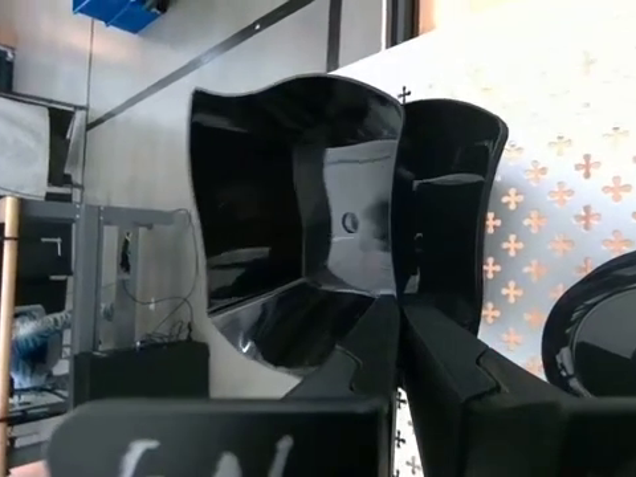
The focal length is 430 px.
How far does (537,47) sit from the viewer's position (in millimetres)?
130

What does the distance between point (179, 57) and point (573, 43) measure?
9.831 feet

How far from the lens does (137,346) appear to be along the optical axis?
2.288 m

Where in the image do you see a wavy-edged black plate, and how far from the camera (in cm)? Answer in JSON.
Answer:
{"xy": [293, 252], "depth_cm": 15.6}

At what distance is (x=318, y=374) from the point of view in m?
0.066

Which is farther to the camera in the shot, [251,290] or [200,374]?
[200,374]

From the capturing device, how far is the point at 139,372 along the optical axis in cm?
213.7

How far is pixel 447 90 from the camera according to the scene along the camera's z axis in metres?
0.152

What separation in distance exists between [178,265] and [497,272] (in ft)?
8.329

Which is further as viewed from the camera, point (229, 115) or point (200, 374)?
point (200, 374)

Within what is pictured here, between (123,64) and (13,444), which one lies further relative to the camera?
(123,64)

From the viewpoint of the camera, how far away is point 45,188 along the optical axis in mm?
3888

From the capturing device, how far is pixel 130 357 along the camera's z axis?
213.1 cm

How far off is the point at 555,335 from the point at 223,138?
0.116m

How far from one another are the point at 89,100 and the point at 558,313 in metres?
4.654

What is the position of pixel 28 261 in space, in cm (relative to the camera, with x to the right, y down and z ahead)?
(-135.6, 11.0, 215.7)

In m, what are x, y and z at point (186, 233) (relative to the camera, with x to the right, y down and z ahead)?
(-0.726, -0.025, 2.478)

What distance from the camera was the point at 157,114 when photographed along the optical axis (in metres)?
2.972
